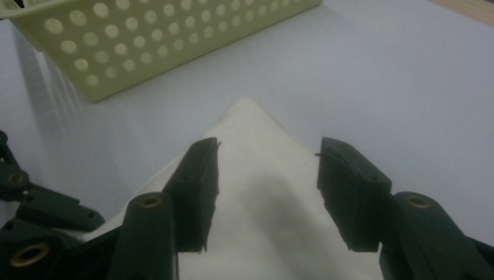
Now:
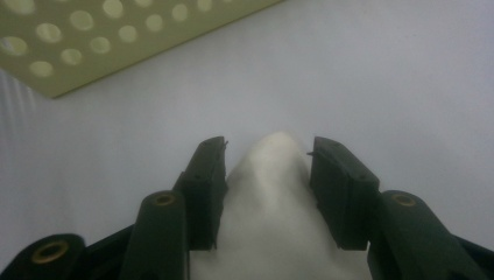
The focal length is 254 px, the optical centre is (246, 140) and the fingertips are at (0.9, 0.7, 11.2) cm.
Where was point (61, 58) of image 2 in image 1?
[105, 73]
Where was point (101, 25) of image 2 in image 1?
[131, 51]
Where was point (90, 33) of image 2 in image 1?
[124, 56]
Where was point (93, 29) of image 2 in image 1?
[126, 54]
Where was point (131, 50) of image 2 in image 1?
[147, 69]
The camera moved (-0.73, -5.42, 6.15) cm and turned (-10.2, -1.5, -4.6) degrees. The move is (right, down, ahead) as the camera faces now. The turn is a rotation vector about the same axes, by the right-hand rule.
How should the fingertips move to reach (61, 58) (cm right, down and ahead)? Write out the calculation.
Same point in image 1: (105, 73)
Lens distortion: small
With the camera's turn undone = (105, 73) rotated by (10.2, 1.5, 4.6) degrees = (112, 11)
Disparity in x = 112 − 61 = 51 px
Pixels from centre = 112 − 246 = -134 px
Depth = (focal length × move right − pixels from centre × move ahead) ÷ disparity = (254 × (-0.73) − (-134) × 6.15) ÷ 51 = (-185.42 − (-824.1)) ÷ 51 = 638.68 ÷ 51 = 12.5 cm
Right of the camera = (x − centre x) × depth ÷ focal length = (61 − 246) × 12.5 ÷ 254 = -9.1 cm
Down from the camera = (y − centre y) × depth ÷ focal length = (58 − 140) × 12.5 ÷ 254 = -4.0 cm
From the fingertips = (right, down, depth) − fingertips = (-9.1, -4.0, 12.5) − (0.9, 0.7, 11.2) = (-10.0, -4.7, 1.3) cm
Between the fingers? no
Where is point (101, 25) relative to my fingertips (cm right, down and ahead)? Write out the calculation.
Same point in image 1: (131, 51)
Lens distortion: small
With the camera's turn undone = (131, 51) rotated by (10.2, 1.5, 4.6) degrees = (139, -12)
Disparity in x = 139 − 101 = 38 px
Pixels from centre = 139 − 246 = -107 px
Depth = (focal length × move right − pixels from centre × move ahead) ÷ disparity = (254 × (-0.73) − (-107) × 6.15) ÷ 38 = (-185.42 − (-658.05)) ÷ 38 = 472.63 ÷ 38 = 12.4 cm
Right of the camera = (x − centre x) × depth ÷ focal length = (101 − 246) × 12.4 ÷ 254 = -7.1 cm
Down from the camera = (y − centre y) × depth ÷ focal length = (25 − 140) × 12.4 ÷ 254 = -5.6 cm
From the fingertips = (right, down, depth) − fingertips = (-7.1, -5.6, 12.4) − (0.9, 0.7, 11.2) = (-8.0, -6.3, 1.2) cm
Between the fingers? no
